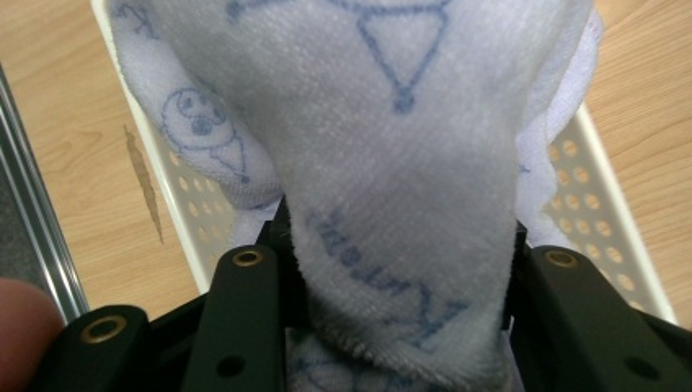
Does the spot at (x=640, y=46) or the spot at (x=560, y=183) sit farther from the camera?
The spot at (x=640, y=46).
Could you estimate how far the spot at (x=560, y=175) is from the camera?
~0.200 m.
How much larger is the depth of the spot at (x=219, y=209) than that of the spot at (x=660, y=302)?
~0.051 m.
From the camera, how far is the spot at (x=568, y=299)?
~0.062 m.
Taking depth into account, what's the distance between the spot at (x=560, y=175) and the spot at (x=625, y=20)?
~0.150 m.
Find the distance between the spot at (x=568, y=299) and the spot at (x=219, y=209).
~0.198 m.
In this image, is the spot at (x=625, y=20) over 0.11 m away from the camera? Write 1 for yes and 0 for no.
1
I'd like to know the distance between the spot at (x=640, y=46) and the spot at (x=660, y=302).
~0.190 m.
